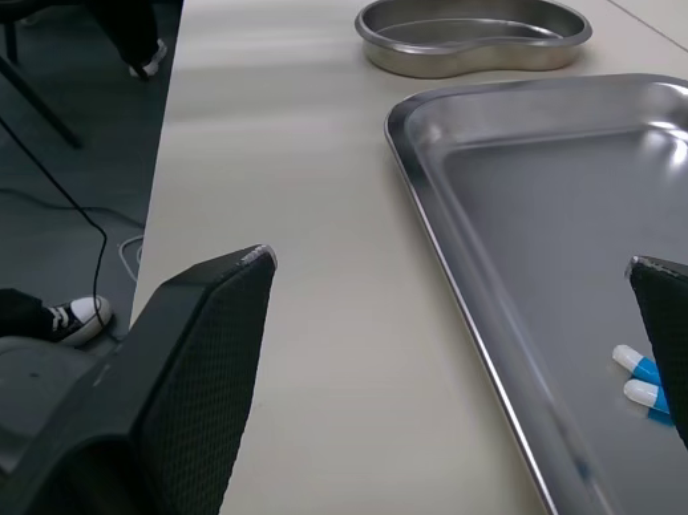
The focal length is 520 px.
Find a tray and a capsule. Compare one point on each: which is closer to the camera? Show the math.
Tray: at (433, 35), depth ~ 41.5 cm
Capsule: at (631, 360), depth ~ 18.5 cm
Compare the depths: 18.5 < 41.5
Closer: capsule
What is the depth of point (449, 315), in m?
0.207
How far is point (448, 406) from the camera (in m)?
0.177
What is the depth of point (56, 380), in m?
0.316
